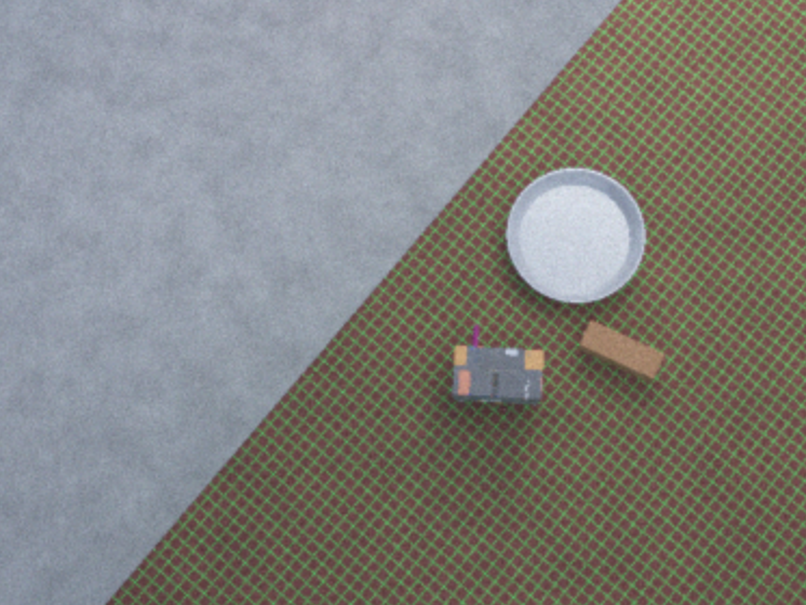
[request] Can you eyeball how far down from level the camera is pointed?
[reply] 78 degrees
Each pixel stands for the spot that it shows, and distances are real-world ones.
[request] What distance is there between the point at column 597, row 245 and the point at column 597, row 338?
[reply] 11.2 cm
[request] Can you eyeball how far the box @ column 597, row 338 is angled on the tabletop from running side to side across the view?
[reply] 26 degrees
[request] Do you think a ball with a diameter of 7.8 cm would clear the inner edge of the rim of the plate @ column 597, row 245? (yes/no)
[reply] Yes
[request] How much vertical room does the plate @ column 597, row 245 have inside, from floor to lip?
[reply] 1.5 cm
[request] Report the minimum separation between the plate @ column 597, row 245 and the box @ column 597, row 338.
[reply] 2.2 cm
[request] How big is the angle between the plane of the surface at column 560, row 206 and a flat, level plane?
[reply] 0 degrees
